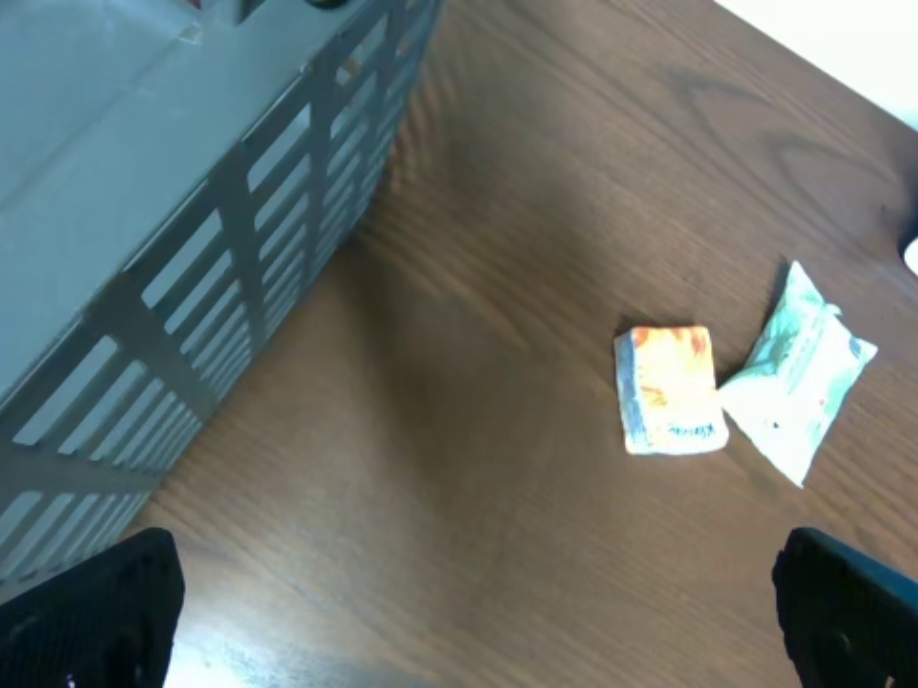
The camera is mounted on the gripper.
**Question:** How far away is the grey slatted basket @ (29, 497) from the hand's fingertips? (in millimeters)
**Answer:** 124 millimeters

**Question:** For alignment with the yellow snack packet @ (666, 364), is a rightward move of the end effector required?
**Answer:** yes

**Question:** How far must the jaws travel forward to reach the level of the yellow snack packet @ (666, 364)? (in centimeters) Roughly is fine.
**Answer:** 26 centimeters

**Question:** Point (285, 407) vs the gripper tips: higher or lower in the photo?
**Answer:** higher

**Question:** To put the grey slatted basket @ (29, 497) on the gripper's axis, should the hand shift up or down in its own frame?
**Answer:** down

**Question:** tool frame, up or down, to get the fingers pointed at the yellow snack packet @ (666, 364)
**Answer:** down

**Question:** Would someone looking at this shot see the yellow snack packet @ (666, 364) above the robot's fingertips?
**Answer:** yes

